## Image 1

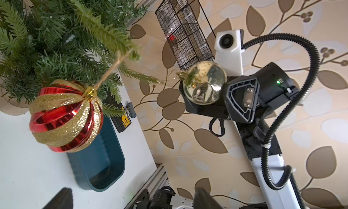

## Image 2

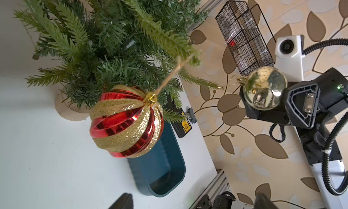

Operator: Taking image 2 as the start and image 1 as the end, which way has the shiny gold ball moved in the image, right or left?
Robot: Left
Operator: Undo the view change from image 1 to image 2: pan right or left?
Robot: Right
